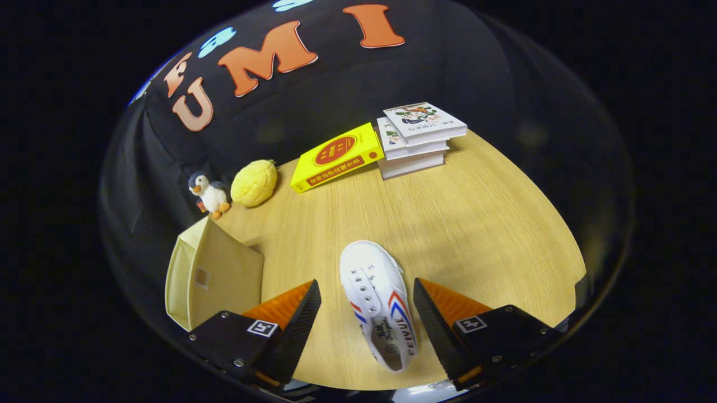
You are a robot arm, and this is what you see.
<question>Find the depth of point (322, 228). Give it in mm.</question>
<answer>365 mm.</answer>
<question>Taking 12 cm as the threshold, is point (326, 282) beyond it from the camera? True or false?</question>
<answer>True.</answer>
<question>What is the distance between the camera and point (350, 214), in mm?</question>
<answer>370 mm.</answer>
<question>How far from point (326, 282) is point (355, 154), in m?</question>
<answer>0.313 m.</answer>
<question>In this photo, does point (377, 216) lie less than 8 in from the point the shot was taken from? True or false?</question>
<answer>False.</answer>
